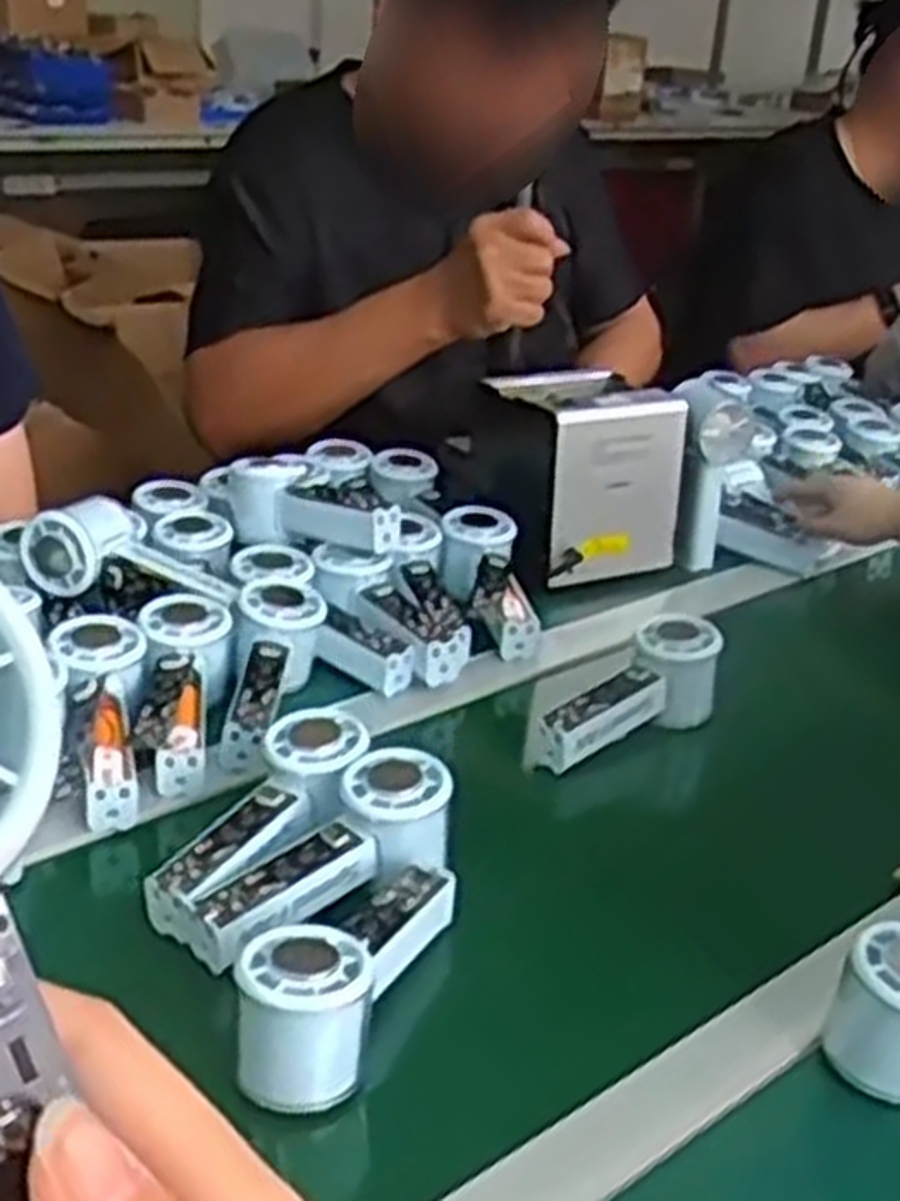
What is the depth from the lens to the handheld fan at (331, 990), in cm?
63.2
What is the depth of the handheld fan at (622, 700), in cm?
87.8
